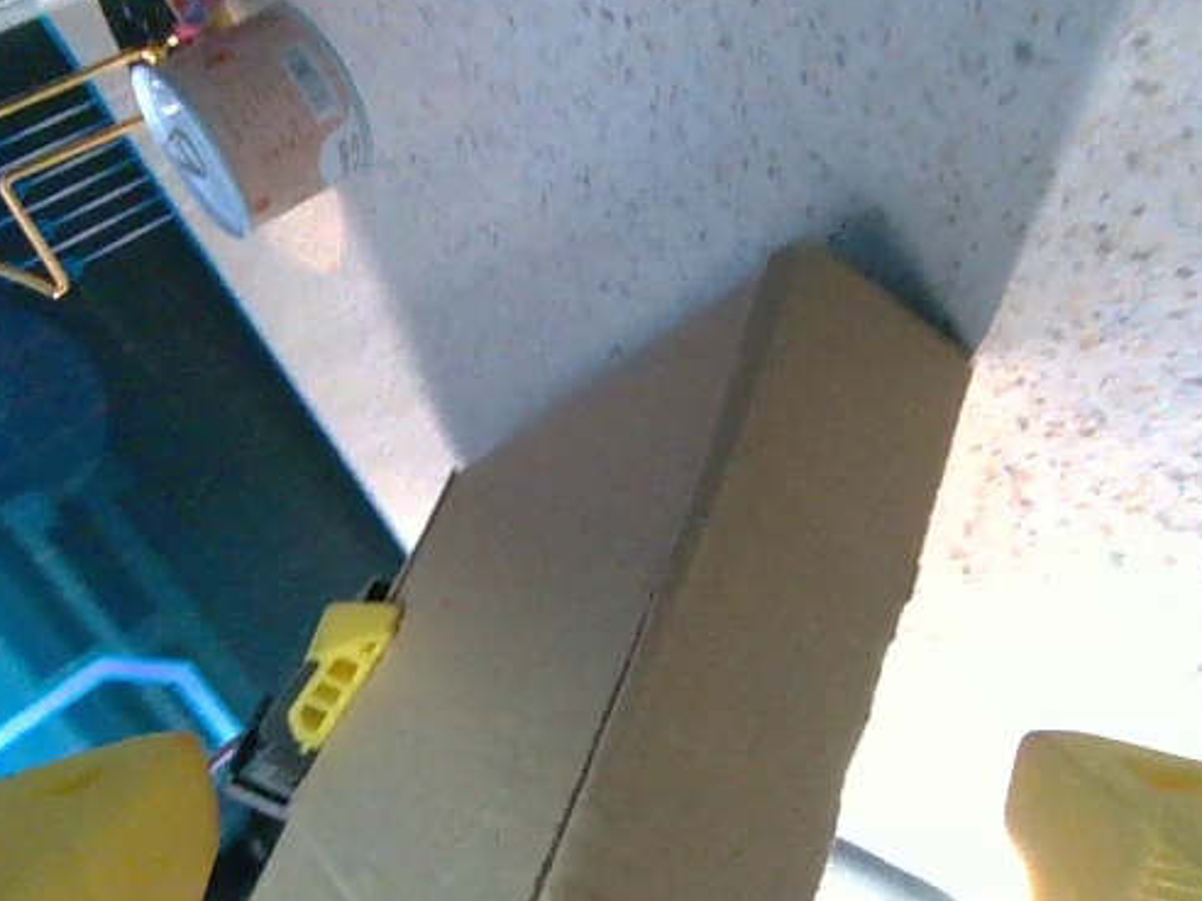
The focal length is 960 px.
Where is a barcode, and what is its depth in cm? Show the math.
Pixel: (301, 64)
Opposite edges: (291, 46), (332, 115)
Apparent size = sqrt((332 - 291)^2 + (115 - 46)^2) = 80 px
Real size ≈ 3.0 cm
Distance = focal length * real size / apparent size = 960 * 3.0 / 80 = 36.0 cm
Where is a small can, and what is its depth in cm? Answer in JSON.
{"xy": [252, 111], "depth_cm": 35.9}
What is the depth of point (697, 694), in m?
0.169
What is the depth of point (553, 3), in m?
0.254
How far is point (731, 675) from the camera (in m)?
0.173
